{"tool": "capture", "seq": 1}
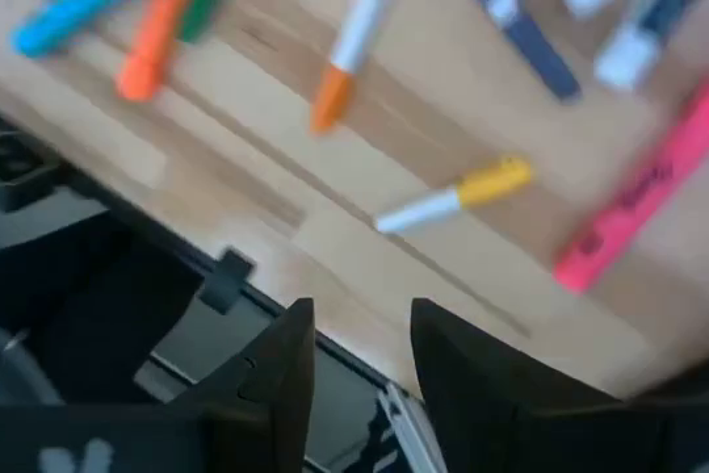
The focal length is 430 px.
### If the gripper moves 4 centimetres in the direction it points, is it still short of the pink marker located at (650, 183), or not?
yes

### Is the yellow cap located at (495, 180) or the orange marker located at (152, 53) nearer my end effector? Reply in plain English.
the yellow cap

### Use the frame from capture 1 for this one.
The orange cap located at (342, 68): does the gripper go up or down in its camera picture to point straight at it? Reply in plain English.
Direction: up.

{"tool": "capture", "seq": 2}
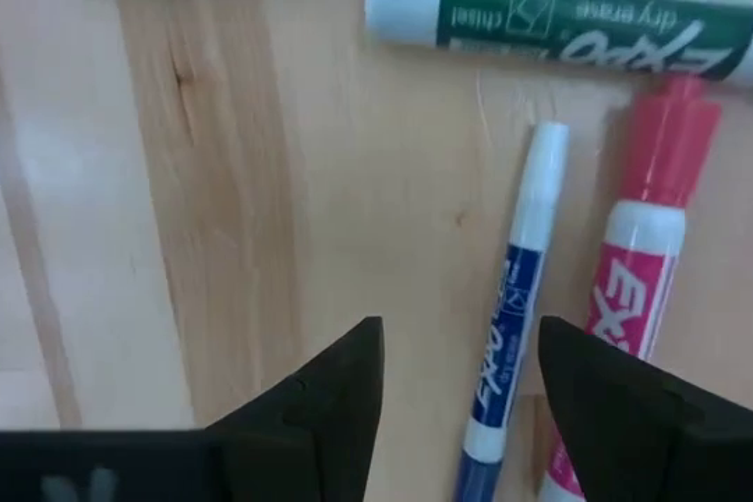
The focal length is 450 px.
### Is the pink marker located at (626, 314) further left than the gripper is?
no

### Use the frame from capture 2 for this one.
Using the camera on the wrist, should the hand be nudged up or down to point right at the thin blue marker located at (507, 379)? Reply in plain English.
Go down.

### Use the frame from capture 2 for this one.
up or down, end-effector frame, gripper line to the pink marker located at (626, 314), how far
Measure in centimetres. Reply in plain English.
Move 0.5 centimetres up.

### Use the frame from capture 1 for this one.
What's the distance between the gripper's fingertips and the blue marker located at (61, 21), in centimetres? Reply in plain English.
My estimate: 25.3 centimetres.

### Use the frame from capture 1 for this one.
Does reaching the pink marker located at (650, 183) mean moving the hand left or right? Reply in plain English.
Right, no doubt.

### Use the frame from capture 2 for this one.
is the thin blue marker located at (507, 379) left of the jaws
no

